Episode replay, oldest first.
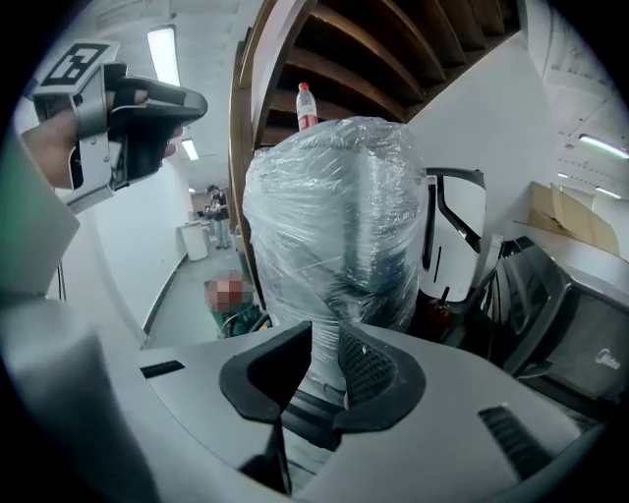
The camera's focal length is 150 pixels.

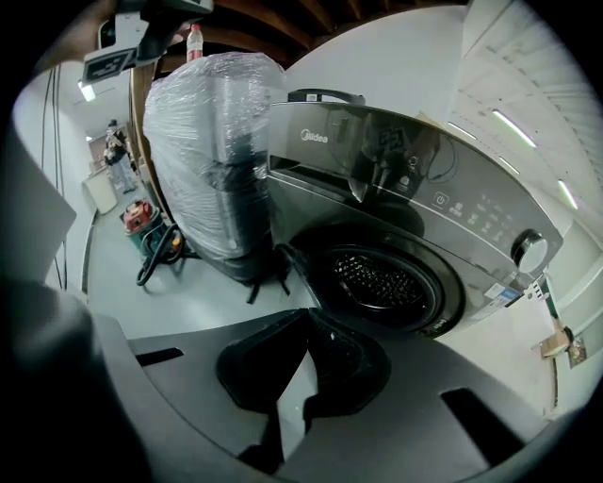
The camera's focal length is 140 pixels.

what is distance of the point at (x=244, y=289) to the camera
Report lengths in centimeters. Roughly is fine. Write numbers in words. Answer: eighty centimetres
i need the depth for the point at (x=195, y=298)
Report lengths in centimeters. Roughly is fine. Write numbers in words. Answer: seventy-one centimetres
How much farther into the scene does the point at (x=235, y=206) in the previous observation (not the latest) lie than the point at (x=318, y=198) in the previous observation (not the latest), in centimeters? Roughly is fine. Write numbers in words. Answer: sixty-six centimetres
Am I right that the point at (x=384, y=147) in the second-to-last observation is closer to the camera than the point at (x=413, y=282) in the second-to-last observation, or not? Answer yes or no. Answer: yes
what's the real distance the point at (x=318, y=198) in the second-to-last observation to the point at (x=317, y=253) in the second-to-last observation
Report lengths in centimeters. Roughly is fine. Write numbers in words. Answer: twelve centimetres
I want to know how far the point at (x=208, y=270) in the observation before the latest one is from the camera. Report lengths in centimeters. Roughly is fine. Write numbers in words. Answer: two hundred eight centimetres
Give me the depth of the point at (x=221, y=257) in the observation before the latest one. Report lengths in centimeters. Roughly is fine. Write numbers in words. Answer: two hundred fifty-nine centimetres
